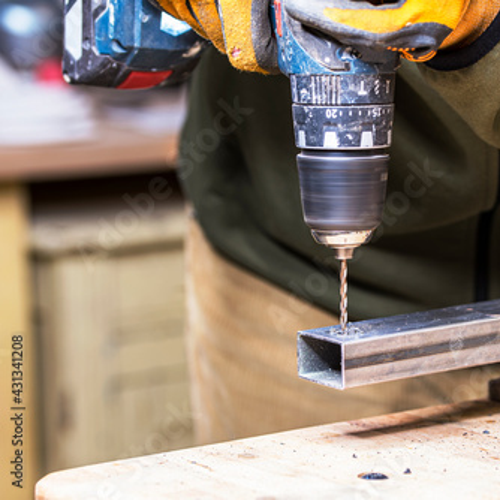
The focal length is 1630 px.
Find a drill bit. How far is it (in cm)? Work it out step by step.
Location: (345, 297)
Opposite edges: (343, 259), (345, 333)
Apparent span = √((345 − 343)² + (333 − 259)²) = 74 px
Real span ≈ 3.7 cm
Depth = focal length × real span / apparent span = 1630 × 3.7 / 74 = 81.5 cm
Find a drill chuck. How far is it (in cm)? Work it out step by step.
Location: (343, 195)
Opposite edges: (342, 151), (343, 258)
Apparent span = √((343 − 342)² + (258 − 151)²) = 107 px
Real span ≈ 5.2 cm
Depth = focal length × real span / apparent span = 1630 × 5.2 / 107 = 79.2 cm
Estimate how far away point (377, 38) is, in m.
0.762
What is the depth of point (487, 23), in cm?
81.3
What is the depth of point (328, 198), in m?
0.789
